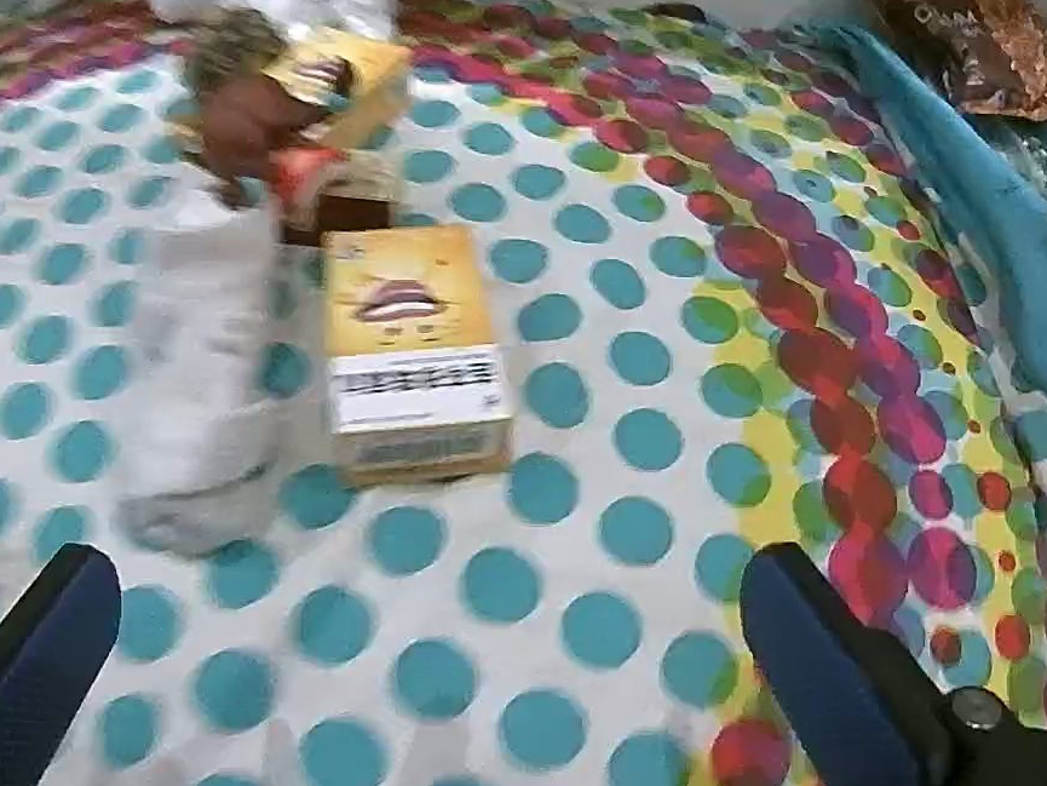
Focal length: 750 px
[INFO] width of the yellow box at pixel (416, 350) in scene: 52 millimeters
